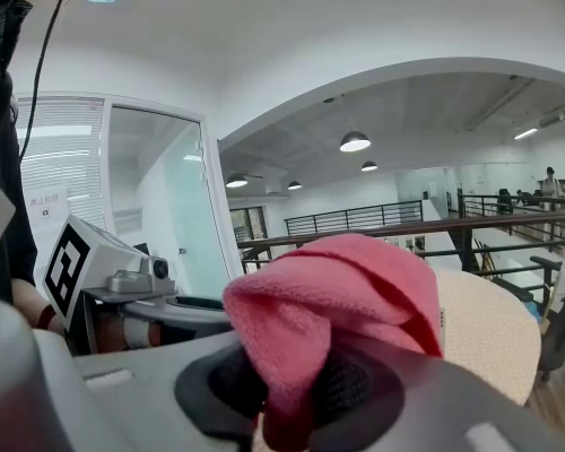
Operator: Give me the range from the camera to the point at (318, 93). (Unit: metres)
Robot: 1.275 m
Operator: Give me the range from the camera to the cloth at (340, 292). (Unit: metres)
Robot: 0.068 m
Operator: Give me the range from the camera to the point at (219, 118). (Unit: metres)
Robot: 1.828 m
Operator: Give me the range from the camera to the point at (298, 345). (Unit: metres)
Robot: 0.067 m
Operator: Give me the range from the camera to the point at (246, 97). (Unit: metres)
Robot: 1.609 m
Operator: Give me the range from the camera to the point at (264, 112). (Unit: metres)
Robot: 1.496 m
